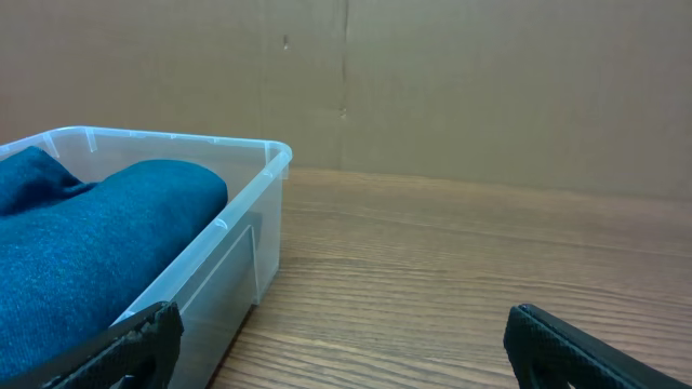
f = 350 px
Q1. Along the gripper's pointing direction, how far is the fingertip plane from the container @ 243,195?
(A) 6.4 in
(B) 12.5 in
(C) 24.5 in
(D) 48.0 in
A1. A

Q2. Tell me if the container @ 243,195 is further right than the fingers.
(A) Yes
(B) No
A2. B

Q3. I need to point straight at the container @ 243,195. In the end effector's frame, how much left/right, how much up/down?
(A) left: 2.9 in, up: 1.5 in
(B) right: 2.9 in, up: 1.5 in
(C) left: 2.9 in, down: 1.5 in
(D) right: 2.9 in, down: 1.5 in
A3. C

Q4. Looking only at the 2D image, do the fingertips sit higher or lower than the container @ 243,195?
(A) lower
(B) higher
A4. A

